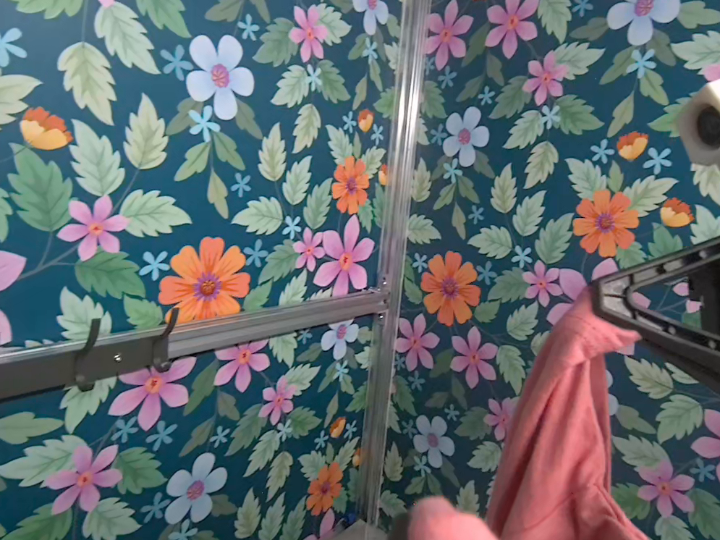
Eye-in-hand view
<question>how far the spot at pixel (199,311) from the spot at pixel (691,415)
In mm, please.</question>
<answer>approx. 645mm</answer>
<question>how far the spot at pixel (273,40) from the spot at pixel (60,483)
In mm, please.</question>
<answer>approx. 533mm</answer>
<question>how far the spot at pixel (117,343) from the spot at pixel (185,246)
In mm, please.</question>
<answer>approx. 127mm</answer>
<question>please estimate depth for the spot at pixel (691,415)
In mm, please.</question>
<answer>approx. 579mm</answer>
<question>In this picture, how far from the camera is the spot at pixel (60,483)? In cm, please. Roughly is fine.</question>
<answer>approx. 57cm</answer>
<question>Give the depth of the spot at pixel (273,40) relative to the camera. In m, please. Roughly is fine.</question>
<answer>approx. 0.64m</answer>
